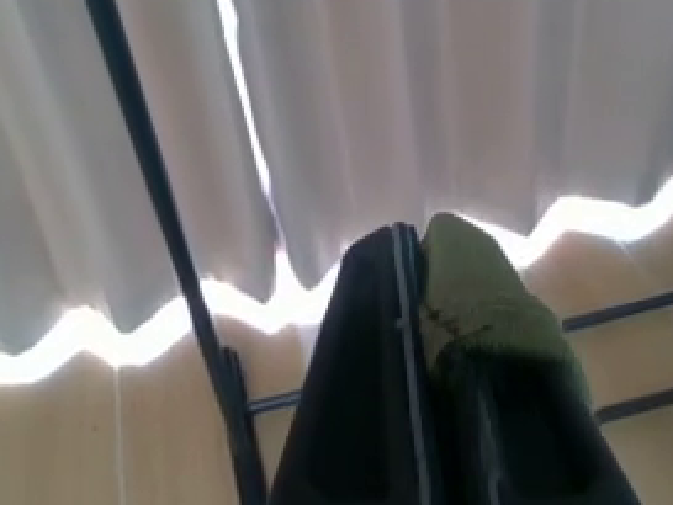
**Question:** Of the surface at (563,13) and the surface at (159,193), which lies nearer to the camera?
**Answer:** The surface at (159,193).

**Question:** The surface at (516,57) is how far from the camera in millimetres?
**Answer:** ~1075 mm.

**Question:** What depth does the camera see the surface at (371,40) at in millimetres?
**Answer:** ~1013 mm.

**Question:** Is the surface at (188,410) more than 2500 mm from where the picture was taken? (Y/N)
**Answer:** N.

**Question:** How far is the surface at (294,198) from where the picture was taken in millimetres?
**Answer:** ~1137 mm.

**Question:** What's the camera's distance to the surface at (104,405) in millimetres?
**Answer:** ~1166 mm.

